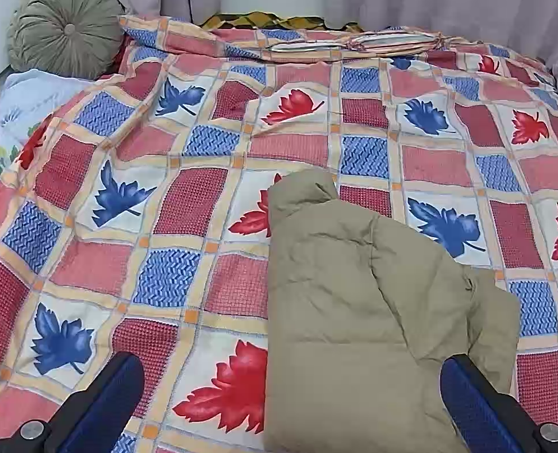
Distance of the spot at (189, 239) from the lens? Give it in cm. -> 55.3
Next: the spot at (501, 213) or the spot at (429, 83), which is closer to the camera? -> spot at (501, 213)
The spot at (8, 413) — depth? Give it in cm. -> 36.7
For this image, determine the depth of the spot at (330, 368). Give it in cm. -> 34.4
